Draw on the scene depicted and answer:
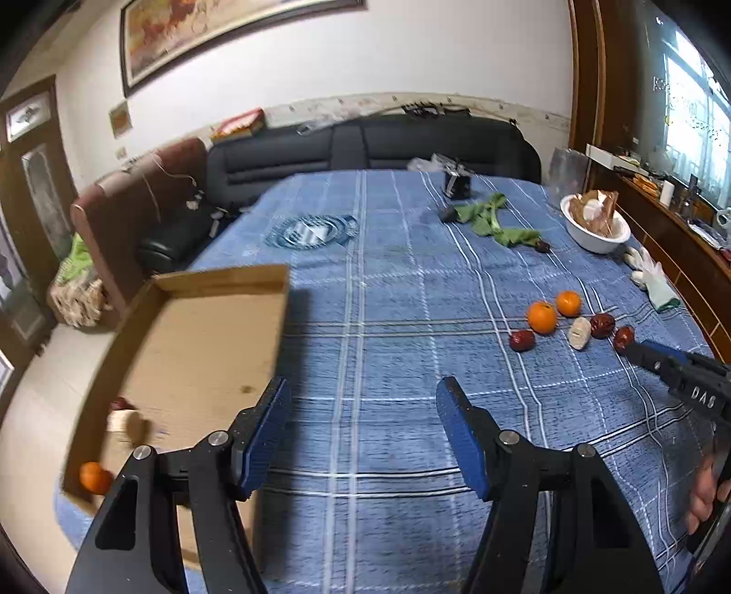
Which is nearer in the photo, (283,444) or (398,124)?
(283,444)

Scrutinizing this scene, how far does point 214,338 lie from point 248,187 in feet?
4.433

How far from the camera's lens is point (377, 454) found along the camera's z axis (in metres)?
0.188

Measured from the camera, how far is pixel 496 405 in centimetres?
20.7

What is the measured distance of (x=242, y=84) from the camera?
119.4 cm

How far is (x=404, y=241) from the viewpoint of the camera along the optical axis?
1.331ft

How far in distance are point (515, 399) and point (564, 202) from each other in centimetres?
41.5

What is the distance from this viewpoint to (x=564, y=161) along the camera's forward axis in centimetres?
41.1

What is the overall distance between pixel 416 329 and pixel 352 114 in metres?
1.384

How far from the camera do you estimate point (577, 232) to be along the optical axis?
0.366 metres

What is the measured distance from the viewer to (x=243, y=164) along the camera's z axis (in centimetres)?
130.4

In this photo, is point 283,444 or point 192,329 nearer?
point 283,444

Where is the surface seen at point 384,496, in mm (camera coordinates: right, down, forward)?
(14, 131, 162)

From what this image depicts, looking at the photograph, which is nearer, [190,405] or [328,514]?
[328,514]

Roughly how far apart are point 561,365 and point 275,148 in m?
1.499

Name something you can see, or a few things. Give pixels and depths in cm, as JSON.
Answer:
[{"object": "fruit group", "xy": [542, 316], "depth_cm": 25.0}, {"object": "cardboard tray", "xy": [201, 347], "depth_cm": 26.2}]

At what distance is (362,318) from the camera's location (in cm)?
29.5

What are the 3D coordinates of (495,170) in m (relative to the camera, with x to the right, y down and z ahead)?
(0.642, -0.672, 1.152)
